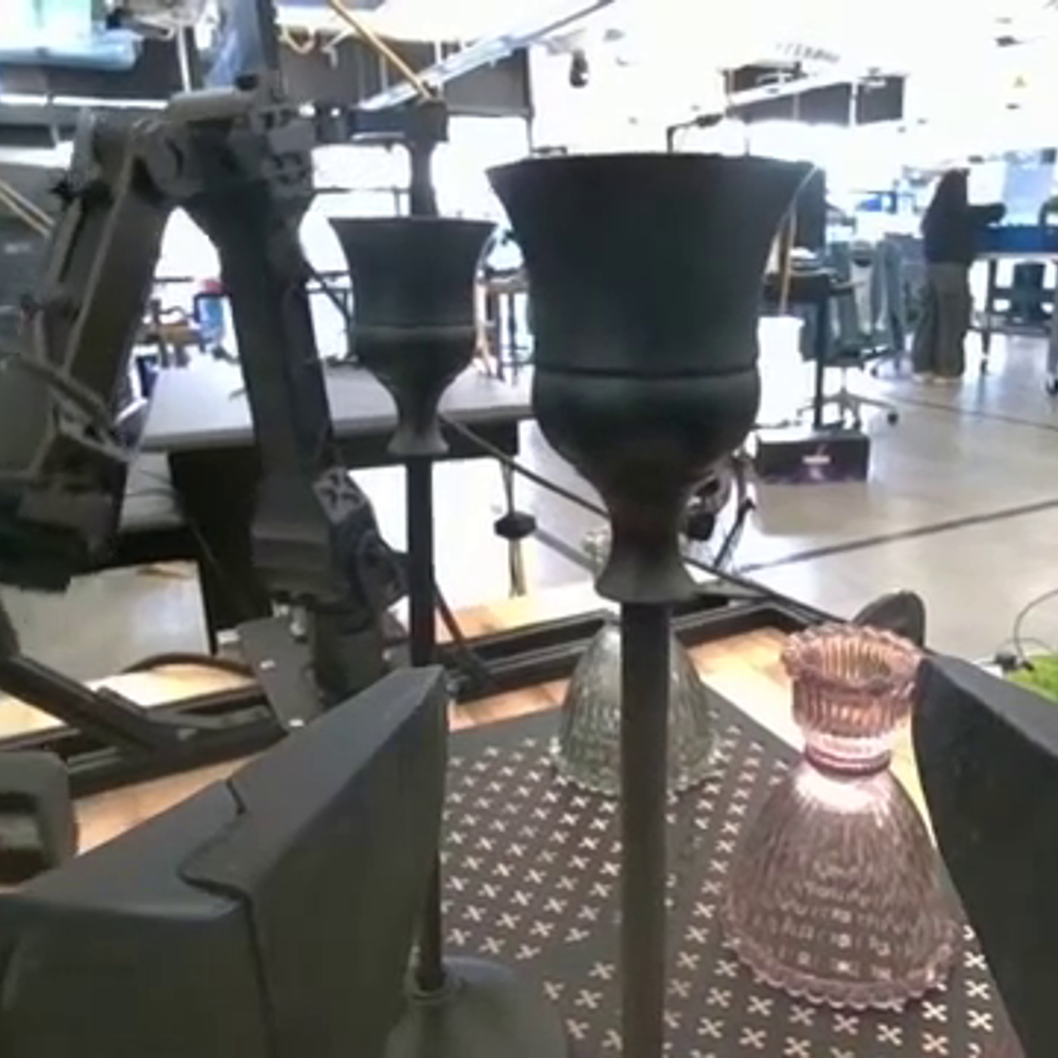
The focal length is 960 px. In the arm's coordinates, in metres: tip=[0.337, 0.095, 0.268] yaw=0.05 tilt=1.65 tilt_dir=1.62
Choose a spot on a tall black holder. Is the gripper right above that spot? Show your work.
Tall black holder: pixel (645, 324)
Going straight down, the gripper lands at: (687, 701)
Offset right in the image ≈ -0.004 m
Offset up in the image ≈ -0.008 m, after correcting for the viewing angle (in raw pixels, the point is above the landing spot)
Image right, in the arm's axes = (cos(yaw), sin(yaw)) = (cos(0.05), sin(0.05)) = (0.999, 0.050)
Image up, in the arm's axes = (-sin(yaw), cos(yaw)) = (-0.050, 0.999)
Move = offset right · image right + offset up · image up = -0.004 · (0.999, 0.050) + (-0.008) · (-0.050, 0.999) = (-0.004, -0.008) m
Target = tip + move = (0.337, 0.095) + (-0.004, -0.008) = (0.333, 0.087) m
Distance to move = √((-0.004)² + (-0.008)²) = 0.009 m
Lined up (within 0.02 m)? 0.009 < 0.02, so yes
